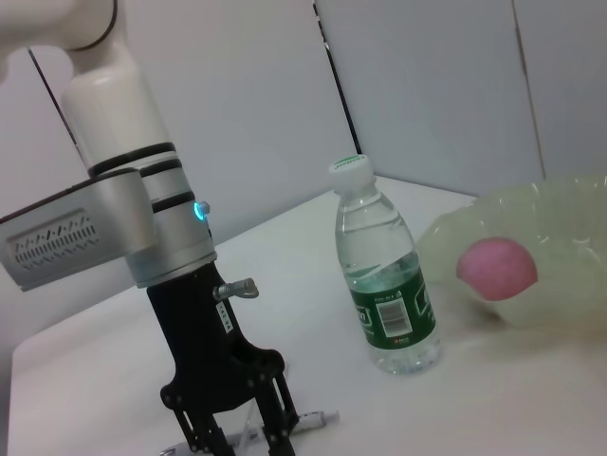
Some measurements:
Planning a pinch grasp on the bottle near (376, 247): how wide is it, in inches? Digits only. 2.3
From the image, estimate how long the bottle near (376, 247) really is. I need it in inches. Digits only. 7.2
Between the bottle near (376, 247) and the fruit plate near (555, 218), which is nearer the lens? bottle
